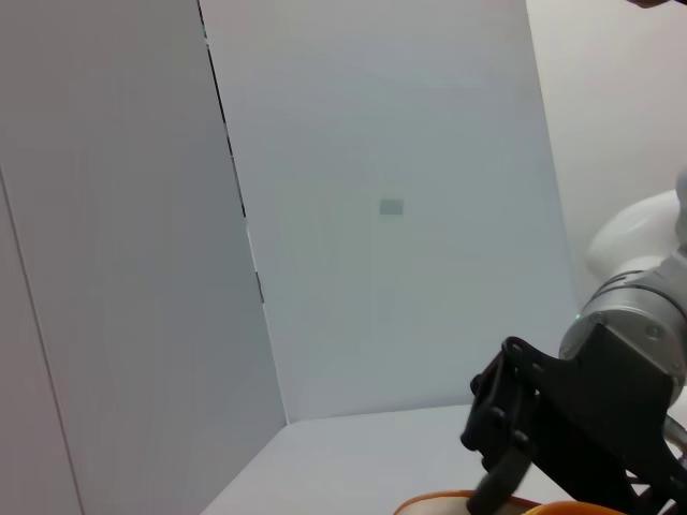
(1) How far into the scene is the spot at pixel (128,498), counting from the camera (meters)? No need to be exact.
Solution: I'd estimate 0.56m.
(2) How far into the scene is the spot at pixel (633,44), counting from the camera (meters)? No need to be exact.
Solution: I'd estimate 1.12m.
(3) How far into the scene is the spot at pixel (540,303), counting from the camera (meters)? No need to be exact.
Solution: I'd estimate 0.80m.
